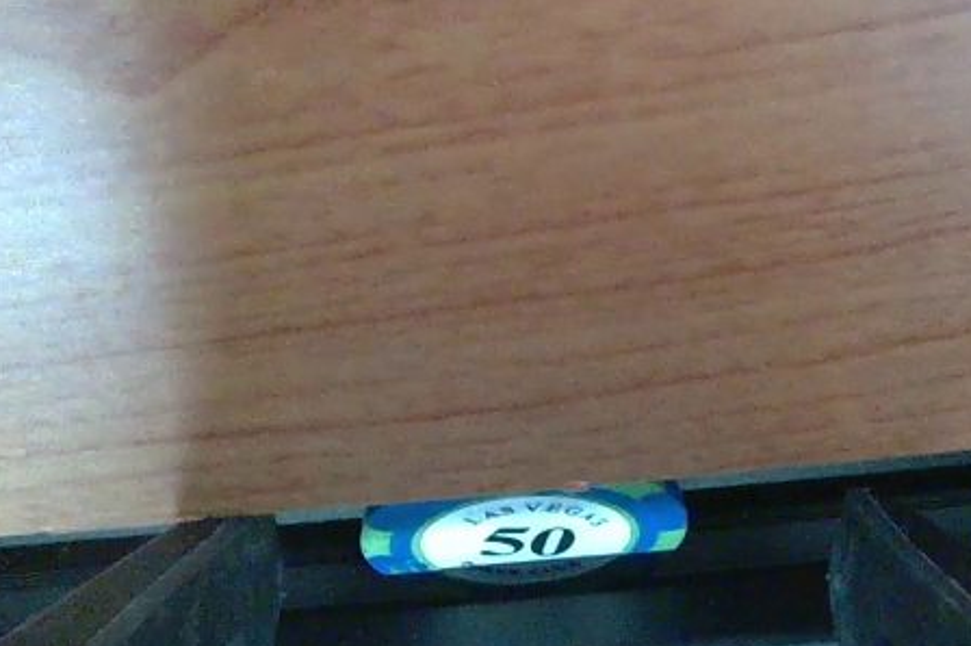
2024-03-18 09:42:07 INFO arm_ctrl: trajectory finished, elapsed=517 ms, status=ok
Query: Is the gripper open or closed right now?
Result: The gripper is open, with its two fingers well apart.
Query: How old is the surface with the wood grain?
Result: I can't tell its age from a photo.
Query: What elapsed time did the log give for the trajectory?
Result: 517 ms
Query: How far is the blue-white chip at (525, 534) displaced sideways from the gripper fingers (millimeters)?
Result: left: 4
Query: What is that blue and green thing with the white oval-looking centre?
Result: It looks like a poker chip.
